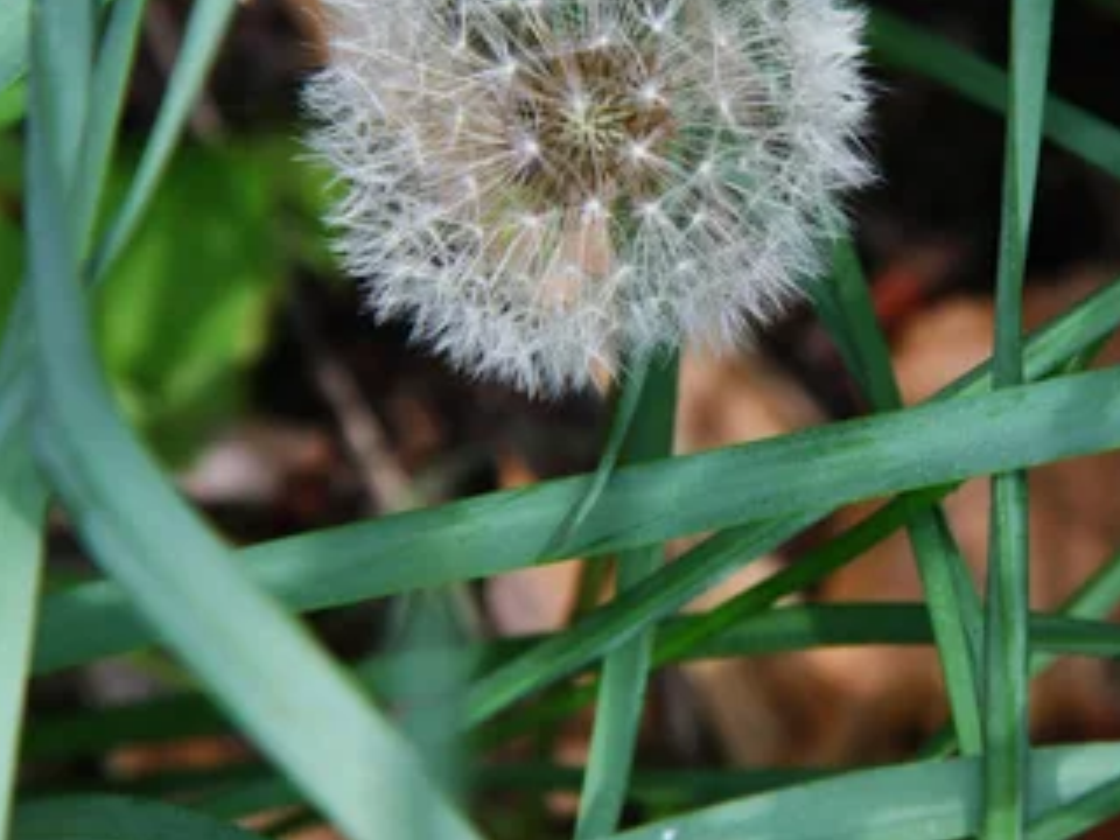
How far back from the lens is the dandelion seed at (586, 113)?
Looks like 217 mm.

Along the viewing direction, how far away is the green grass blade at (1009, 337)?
Looks like 190 mm.

